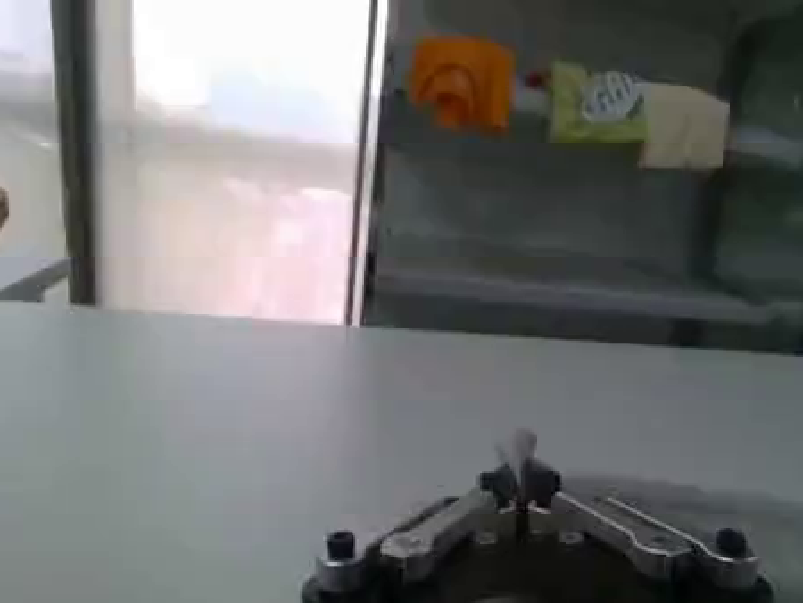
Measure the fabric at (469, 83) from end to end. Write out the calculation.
Real size ≈ 18.1 cm
Endpoints: (409, 81), (510, 86)
Size in the image = √((510 - 409)² + (86 - 81)²) = 101 px
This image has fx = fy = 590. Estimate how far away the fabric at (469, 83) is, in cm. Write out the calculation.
Distance from the camera = focal length · real size / size in the image = 590 · 18.1 / 101 = 105.7 cm
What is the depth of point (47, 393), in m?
0.37
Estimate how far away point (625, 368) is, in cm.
59.1
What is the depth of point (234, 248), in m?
1.60
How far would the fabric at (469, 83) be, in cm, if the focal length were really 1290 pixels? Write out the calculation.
Distance from the camera = focal length · real size / size in the image = 1290 · 18.1 / 101 = 231.2 cm
